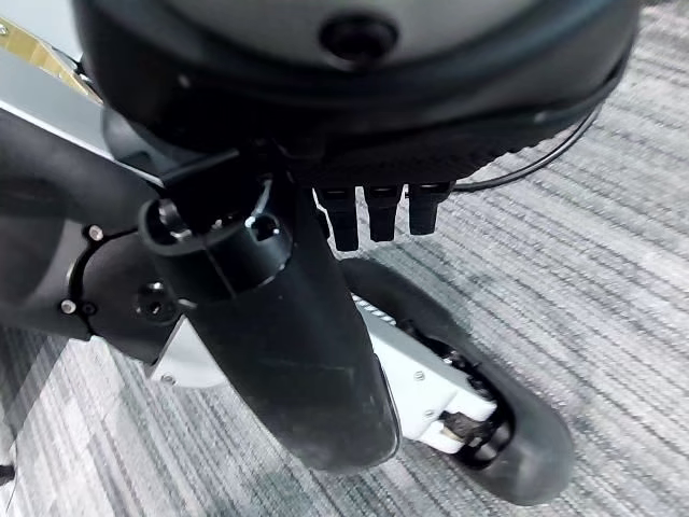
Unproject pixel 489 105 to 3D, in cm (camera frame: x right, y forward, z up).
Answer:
(2.1, 4.7, 2.3)

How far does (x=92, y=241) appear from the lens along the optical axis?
11.0 centimetres

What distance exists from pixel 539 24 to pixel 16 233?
142 mm

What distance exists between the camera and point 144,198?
0.363 ft

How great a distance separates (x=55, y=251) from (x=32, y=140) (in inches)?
1.38

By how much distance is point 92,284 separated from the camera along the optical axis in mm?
114

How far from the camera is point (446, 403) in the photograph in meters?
0.172

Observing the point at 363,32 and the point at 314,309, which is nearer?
the point at 363,32

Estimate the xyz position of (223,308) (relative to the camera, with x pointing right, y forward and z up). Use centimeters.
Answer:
(-2.4, 6.5, -0.8)

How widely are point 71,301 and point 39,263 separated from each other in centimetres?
1.6

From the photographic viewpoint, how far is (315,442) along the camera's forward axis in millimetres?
92

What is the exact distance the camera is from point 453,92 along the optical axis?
44 mm

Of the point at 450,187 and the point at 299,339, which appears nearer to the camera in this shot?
the point at 299,339

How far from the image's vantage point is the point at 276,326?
0.069 m

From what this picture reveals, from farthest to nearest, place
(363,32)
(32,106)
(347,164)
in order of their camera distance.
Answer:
(32,106), (347,164), (363,32)

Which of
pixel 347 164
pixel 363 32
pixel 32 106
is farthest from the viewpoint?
pixel 32 106

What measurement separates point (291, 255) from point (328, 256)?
0.043ft

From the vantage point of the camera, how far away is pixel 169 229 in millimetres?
62

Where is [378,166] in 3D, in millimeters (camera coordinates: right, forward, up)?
(7, 63, 20)

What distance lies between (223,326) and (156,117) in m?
0.039

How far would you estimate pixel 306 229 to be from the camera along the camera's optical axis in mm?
67

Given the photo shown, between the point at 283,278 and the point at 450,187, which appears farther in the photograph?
the point at 450,187
